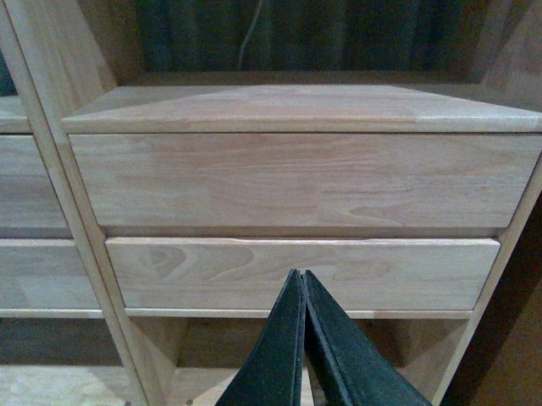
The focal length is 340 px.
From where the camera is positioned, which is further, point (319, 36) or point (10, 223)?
point (319, 36)

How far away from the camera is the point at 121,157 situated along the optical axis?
1.333 feet

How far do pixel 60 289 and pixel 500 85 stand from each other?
72.8 centimetres

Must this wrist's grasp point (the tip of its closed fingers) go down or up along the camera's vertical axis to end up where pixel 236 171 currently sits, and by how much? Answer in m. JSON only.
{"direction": "up", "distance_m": 0.066}

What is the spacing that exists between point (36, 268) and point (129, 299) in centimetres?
14.3

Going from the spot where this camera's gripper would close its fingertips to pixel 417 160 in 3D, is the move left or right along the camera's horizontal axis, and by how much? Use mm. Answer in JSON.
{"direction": "right", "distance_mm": 166}

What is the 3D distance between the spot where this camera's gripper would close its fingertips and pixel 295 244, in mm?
373

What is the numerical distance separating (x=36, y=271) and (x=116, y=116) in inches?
11.81

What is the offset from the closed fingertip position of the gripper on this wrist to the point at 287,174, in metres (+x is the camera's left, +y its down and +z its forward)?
(-0.012, -0.062, 0.312)

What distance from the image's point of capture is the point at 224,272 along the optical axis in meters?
0.50

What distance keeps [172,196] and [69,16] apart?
0.803 feet

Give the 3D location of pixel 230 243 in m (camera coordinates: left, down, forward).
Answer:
(0.057, 0.051, 0.474)

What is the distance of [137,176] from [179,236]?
107 mm

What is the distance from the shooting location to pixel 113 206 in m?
0.45

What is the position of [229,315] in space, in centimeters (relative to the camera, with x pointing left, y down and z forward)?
(6.8, 17.9, 55.4)

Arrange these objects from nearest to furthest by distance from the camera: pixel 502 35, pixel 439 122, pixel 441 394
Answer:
pixel 439 122, pixel 502 35, pixel 441 394

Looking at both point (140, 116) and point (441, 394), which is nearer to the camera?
point (140, 116)

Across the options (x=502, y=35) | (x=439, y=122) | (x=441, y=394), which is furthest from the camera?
(x=441, y=394)

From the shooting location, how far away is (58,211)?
45.2 centimetres

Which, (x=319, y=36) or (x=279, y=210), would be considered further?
(x=319, y=36)

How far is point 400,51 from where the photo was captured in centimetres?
71.0

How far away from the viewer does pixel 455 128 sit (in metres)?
0.38

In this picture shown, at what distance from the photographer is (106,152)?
40.3 cm

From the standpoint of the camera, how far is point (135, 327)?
61.0cm

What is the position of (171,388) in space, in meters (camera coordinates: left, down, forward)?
(0.248, 0.453, 0.833)

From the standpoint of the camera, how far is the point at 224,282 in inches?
20.22

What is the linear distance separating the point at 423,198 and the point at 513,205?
12.0 cm
